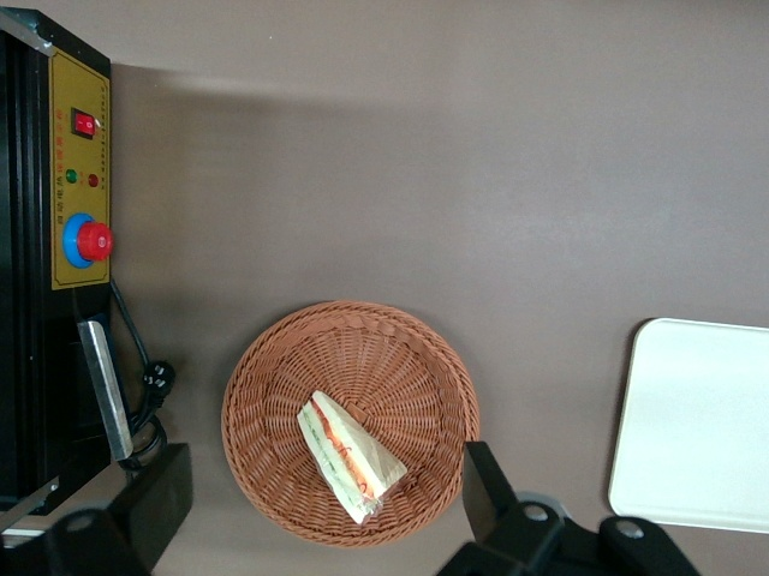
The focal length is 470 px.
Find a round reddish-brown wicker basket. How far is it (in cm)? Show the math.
Position in the image: (272, 360)
Opposite edges: (221, 424), (478, 424)
Size in the image = 478 - 221 = 257 px
Actual size ≈ 29.1 cm
Distance from the camera = focal length * actual size / size in the image = 470 * 29.1 / 257 = 53.2 cm
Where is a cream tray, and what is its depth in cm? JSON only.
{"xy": [697, 421], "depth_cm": 58.4}
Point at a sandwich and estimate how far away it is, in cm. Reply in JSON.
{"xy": [350, 456], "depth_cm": 49.1}
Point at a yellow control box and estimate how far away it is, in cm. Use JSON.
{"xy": [79, 179], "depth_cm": 48.5}
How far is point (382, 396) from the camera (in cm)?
56.1
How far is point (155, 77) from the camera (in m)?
0.538
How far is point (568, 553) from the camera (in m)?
0.098
